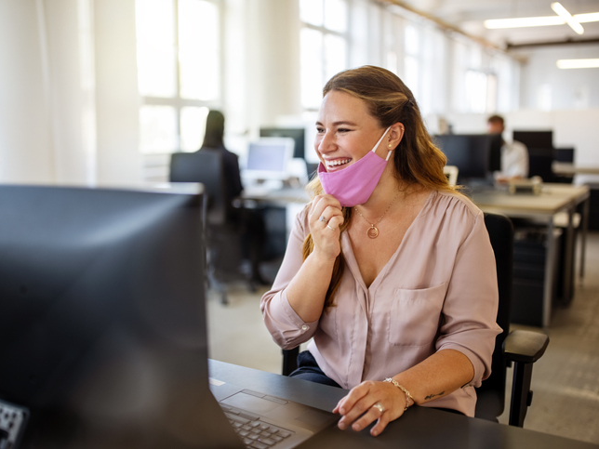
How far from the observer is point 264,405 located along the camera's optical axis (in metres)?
0.94

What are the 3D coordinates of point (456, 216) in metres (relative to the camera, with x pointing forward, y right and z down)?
(1.26, 0.36, -0.02)

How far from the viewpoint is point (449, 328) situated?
1.21 metres

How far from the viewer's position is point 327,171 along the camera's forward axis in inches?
51.9

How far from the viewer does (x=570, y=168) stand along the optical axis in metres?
6.69

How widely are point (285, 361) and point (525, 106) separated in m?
15.5

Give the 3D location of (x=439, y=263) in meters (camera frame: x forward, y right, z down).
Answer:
(1.23, 0.31, 0.09)

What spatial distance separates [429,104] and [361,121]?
9.96 meters

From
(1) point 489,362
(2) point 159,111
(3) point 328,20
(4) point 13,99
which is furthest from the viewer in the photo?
(3) point 328,20

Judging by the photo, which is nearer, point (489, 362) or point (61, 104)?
point (489, 362)

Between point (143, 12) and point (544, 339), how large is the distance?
523 cm

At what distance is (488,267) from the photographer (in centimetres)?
121

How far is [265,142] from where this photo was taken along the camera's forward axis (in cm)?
487

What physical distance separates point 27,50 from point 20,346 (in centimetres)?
396

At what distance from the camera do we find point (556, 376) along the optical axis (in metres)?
2.76

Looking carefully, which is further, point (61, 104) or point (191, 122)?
point (191, 122)

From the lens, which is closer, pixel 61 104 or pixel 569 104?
pixel 61 104

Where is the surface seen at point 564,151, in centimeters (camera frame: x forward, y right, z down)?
(751, 356, -98)

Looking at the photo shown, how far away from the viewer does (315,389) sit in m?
1.01

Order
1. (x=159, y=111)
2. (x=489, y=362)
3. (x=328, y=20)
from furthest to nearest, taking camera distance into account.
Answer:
(x=328, y=20) → (x=159, y=111) → (x=489, y=362)

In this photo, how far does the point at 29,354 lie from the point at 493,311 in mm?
925

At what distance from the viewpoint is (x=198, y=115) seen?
6.27m

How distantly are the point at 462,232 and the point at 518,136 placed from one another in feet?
20.0
